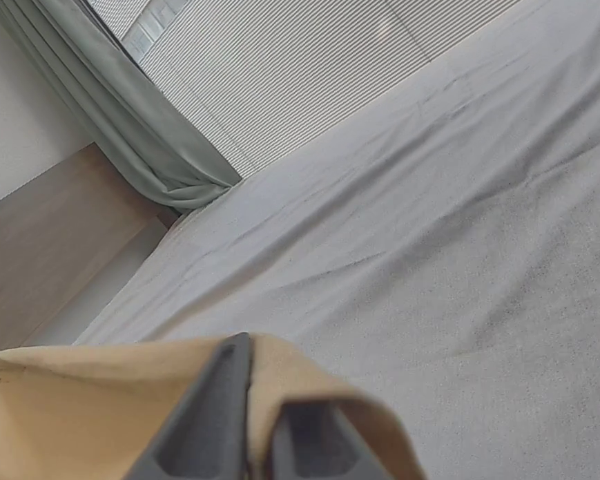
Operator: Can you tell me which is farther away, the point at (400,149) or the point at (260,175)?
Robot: My answer is the point at (260,175).
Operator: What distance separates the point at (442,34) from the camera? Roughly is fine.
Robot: Depth: 89cm.
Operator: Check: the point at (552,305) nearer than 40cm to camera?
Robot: yes
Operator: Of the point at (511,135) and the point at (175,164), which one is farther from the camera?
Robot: The point at (175,164) is farther.
